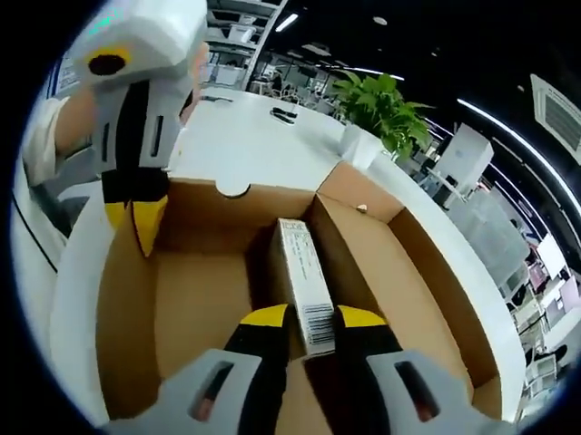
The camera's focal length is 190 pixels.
In this photo, does the potted plant seen at (x=381, y=104) lie less than 940mm from the point the shot was taken from?
Yes.
How far does the camera sit from the white table seen at (x=245, y=137)? Use millimeters.
It's roughly 455mm from the lens.
What's the z-distance of the shoe box seen at (x=426, y=272) from the camera? Use millimeters.
Roughly 212mm from the viewpoint.
Range to the carton seen at (x=304, y=263)? Use millimeters.
Maybe 143mm.
depth from camera for the spot at pixel (x=463, y=270)
Use millimeters.
414mm, roughly.
Depth-wise, which is further back, the spot at pixel (x=429, y=343) or the spot at pixel (x=380, y=340)?
The spot at pixel (x=429, y=343), by depth.
